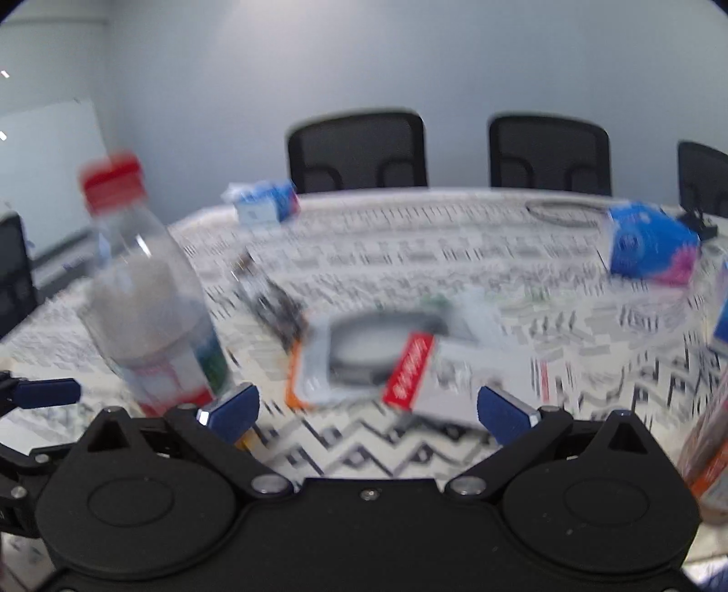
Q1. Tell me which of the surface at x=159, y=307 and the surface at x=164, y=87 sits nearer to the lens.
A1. The closer one is the surface at x=159, y=307.

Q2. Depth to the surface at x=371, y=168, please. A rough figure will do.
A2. Looks like 1.0 m.

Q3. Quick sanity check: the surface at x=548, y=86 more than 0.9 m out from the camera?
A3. yes

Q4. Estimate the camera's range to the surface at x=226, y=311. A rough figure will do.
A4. 0.4 m, roughly.

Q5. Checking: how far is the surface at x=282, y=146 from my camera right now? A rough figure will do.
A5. It's 1.7 m away.

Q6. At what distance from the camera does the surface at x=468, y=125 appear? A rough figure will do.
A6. Approximately 1.5 m.

